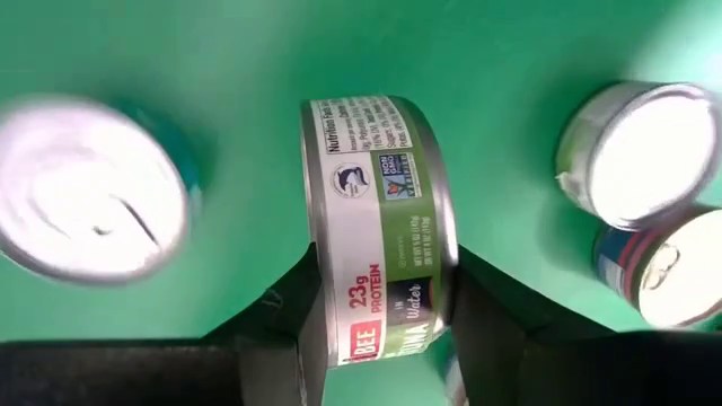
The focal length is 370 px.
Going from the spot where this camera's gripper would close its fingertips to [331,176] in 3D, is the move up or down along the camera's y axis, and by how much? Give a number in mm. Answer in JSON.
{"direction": "up", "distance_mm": 23}

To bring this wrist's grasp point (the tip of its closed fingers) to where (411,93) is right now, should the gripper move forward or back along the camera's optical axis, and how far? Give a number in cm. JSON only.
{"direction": "forward", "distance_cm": 10.0}

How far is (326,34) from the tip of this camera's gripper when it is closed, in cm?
13.5

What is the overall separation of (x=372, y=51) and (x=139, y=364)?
19.1 cm

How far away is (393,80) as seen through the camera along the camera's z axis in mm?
204

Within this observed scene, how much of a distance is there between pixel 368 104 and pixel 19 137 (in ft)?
0.528

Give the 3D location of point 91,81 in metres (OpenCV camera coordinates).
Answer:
(-0.133, -0.058, 0.180)

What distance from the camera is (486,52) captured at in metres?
0.207

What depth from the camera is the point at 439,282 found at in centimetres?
8.8

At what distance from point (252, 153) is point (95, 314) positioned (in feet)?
0.486

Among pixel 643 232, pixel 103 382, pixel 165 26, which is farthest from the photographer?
pixel 643 232

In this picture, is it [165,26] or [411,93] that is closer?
[165,26]

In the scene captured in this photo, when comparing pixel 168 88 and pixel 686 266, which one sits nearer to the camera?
pixel 168 88

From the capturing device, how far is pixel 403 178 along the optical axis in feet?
0.290

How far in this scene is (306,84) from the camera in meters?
0.198

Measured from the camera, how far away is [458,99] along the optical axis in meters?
0.215

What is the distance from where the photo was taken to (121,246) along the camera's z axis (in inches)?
7.25

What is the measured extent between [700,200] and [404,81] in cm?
25.9

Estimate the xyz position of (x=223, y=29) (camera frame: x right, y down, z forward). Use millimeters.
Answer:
(-67, -84, 181)

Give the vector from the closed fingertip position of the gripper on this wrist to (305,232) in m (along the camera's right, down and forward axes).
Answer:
(-0.043, 0.004, 0.123)

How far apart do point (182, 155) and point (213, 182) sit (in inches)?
1.04

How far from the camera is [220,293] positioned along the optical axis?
23.9 cm

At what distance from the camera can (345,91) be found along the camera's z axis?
203 mm

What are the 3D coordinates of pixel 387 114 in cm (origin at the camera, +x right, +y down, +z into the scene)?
(0.8, -2.3, 9.9)

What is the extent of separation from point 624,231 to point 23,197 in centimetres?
34.5

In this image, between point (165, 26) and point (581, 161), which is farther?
point (581, 161)

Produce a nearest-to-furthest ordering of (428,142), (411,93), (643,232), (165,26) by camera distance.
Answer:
1. (428,142)
2. (165,26)
3. (411,93)
4. (643,232)
